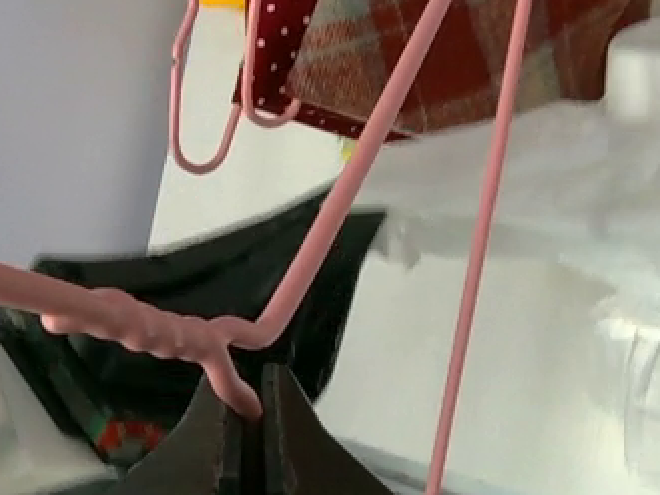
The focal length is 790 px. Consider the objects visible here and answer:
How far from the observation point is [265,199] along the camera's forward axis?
861 mm

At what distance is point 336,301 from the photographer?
270 millimetres

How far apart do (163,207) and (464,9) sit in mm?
682

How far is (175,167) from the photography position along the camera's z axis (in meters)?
0.991

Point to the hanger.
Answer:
(414, 61)

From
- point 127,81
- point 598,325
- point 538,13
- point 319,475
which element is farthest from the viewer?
point 127,81

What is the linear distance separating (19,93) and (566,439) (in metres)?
0.704

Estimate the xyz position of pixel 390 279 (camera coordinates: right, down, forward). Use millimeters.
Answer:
(54, 30, 727)

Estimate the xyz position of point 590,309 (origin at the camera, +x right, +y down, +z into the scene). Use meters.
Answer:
(0.192, 0.047, 0.599)

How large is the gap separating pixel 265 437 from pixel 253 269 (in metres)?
0.155

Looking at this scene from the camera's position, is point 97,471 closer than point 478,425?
Yes

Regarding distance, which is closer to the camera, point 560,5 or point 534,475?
point 560,5

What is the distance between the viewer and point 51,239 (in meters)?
0.947

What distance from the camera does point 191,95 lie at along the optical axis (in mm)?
993

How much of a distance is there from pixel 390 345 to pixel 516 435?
14.4 centimetres

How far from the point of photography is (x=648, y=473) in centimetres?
54.9

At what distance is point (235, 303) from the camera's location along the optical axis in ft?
0.815

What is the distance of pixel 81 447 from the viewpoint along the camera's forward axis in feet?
0.682
